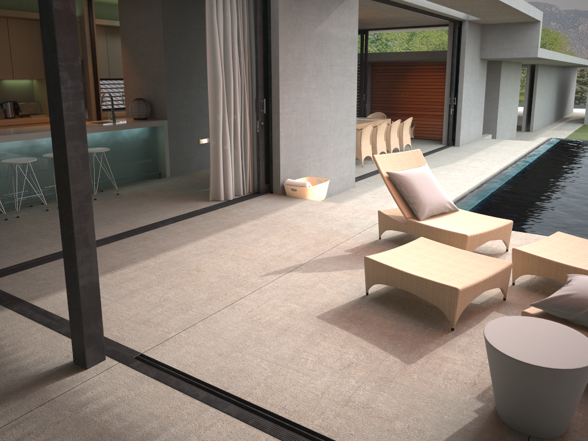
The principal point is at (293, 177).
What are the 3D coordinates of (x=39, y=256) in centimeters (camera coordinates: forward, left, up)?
(452, 227, -70)

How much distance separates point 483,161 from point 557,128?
1556cm

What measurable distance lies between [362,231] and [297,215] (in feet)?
3.04

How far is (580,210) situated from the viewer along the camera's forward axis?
23.6 feet

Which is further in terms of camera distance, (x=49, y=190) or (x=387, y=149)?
(x=387, y=149)

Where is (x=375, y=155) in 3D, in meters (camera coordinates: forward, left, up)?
(4.94, -0.80, 0.21)

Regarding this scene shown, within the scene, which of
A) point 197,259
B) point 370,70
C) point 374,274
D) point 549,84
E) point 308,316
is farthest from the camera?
point 549,84

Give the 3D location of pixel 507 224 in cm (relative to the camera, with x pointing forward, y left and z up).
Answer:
(453, -191, -42)

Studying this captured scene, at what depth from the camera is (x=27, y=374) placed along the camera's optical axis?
2726 millimetres

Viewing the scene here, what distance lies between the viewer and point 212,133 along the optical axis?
20.9 ft

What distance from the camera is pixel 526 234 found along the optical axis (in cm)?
514

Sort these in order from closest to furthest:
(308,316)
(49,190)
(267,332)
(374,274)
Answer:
1. (267,332)
2. (308,316)
3. (374,274)
4. (49,190)

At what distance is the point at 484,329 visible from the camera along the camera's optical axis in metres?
2.43

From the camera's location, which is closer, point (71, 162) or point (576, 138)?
point (71, 162)

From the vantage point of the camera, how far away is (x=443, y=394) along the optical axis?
2572 millimetres

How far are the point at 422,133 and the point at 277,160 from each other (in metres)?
13.1

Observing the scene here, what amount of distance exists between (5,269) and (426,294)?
338 cm

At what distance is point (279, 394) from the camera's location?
2.58 m

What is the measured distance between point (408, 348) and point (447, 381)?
0.35 metres

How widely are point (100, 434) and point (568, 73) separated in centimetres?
3454

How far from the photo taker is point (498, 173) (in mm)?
9925

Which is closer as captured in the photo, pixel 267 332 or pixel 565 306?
pixel 565 306

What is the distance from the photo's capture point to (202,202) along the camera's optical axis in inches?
253
